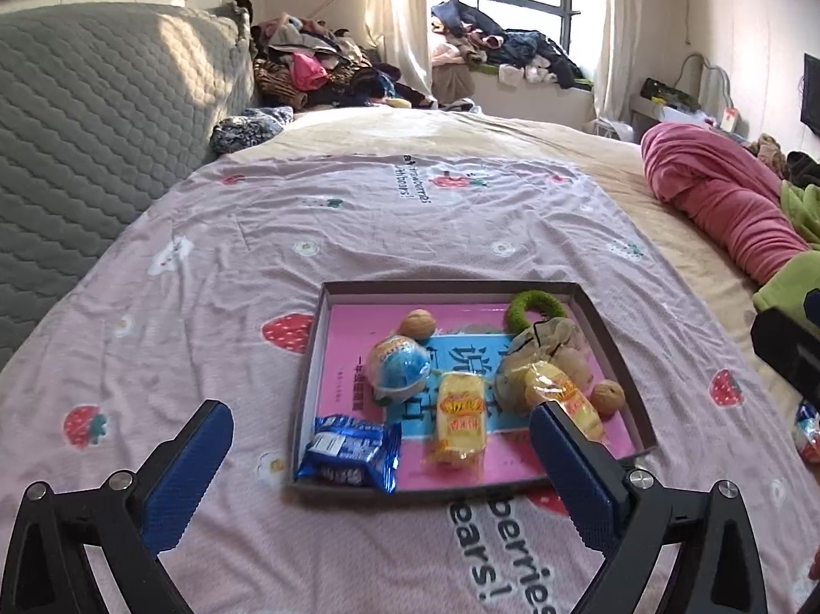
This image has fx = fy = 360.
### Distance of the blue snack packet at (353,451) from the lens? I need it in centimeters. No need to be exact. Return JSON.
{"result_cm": 23}

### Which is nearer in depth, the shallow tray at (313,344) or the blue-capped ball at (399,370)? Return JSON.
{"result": "blue-capped ball"}

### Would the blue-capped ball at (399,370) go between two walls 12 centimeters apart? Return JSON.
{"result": true}

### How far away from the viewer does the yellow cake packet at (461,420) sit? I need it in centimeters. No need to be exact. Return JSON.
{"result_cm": 26}

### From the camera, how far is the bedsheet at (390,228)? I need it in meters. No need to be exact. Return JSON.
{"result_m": 0.51}

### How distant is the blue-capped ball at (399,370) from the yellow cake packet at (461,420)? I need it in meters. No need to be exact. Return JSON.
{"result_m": 0.06}

